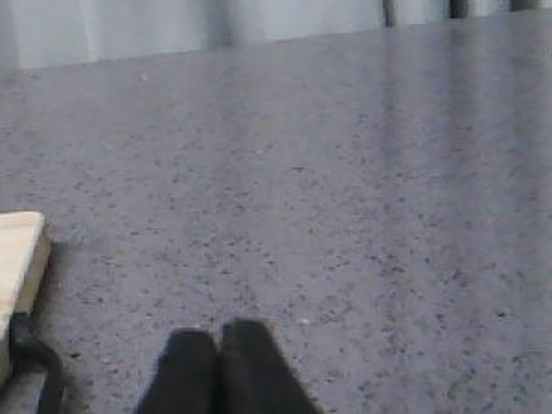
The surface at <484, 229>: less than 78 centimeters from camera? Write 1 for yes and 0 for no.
1

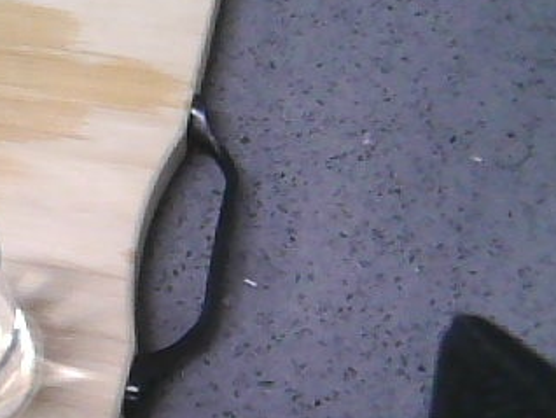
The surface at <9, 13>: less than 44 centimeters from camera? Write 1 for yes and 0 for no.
1

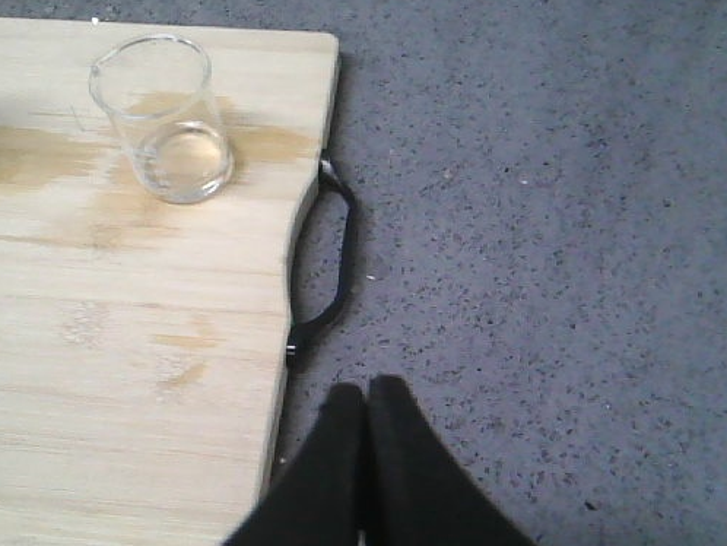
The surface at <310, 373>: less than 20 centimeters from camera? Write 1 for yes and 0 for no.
0

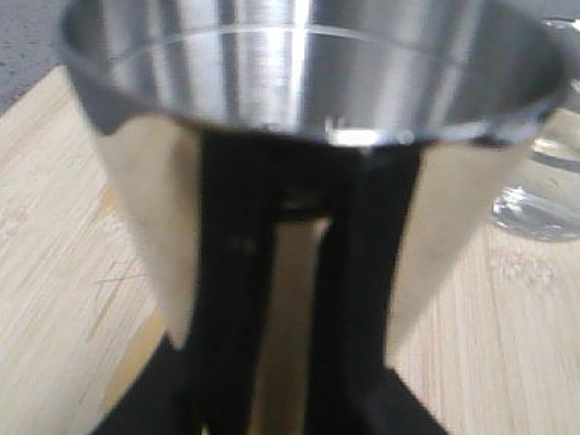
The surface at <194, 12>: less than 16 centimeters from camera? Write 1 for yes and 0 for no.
1

